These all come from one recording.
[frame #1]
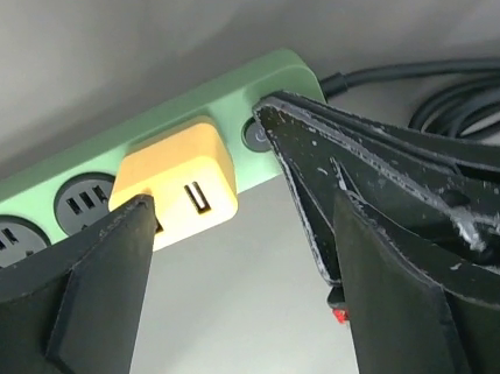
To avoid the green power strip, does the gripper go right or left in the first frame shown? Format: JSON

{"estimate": "right"}

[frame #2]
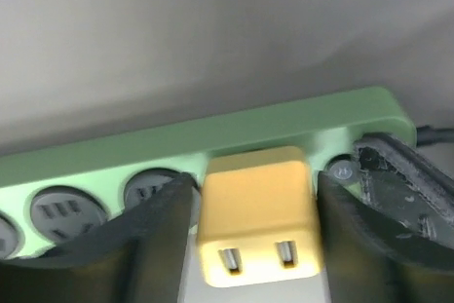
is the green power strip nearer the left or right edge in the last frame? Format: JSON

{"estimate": "right"}

